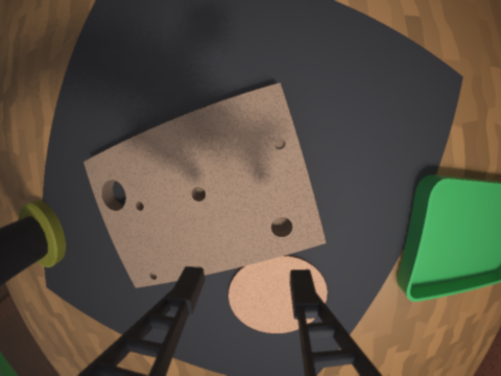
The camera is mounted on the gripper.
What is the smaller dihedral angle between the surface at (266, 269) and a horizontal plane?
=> 0 degrees
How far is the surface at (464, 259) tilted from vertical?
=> 90 degrees
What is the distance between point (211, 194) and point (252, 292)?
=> 4 in
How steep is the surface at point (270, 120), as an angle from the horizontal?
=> 0 degrees
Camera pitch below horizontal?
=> 78 degrees
